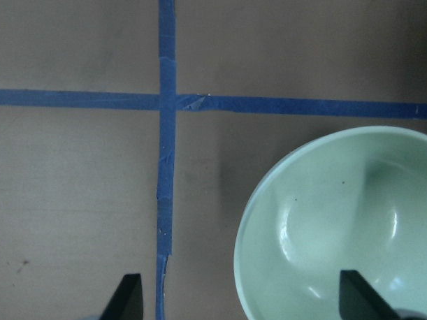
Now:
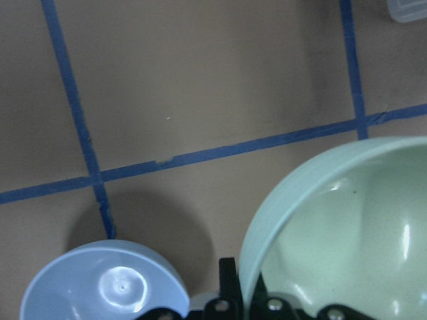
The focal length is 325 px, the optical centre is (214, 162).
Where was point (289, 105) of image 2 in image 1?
[64, 50]
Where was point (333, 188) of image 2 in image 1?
out of view
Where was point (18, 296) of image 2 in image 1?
out of view
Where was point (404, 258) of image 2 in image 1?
out of view
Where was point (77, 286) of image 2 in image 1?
out of view
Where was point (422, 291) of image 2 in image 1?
out of view
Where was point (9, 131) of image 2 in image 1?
out of view
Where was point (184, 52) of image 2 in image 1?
out of view
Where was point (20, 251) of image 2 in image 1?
out of view
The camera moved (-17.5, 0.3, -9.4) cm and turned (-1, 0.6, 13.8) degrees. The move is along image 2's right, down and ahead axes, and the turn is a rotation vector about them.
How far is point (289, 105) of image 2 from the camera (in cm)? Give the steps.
Same point in image 1: (64, 50)
Lens distortion: small
With the camera's turn undone = (64, 50) rotated by (1, -0.6, -13.8) degrees = (36, 83)
Parallax in x = 36 - 289 = -253 px
Pixels from centre = 36 - 214 = -178 px
Depth = (focal length * move right - pixels from centre * move ahead) / parallax = (325 * (-17.5) - (-178) * (-9.4)) / (-253) = (-5687.5 - 1673.2) / (-253) = -7360.7 / (-253) = 29.1 cm
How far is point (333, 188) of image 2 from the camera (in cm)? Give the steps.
Same point in image 1: out of view, so can't triangulate
Estimated depth: about 17.0 cm
